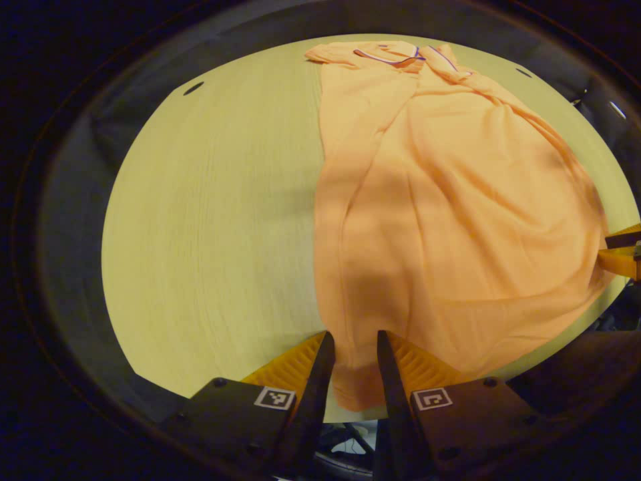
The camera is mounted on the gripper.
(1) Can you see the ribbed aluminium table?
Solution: Nope
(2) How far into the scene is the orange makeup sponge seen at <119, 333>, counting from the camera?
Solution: Not in view
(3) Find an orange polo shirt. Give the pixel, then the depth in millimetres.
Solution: <459, 201>, 137 mm
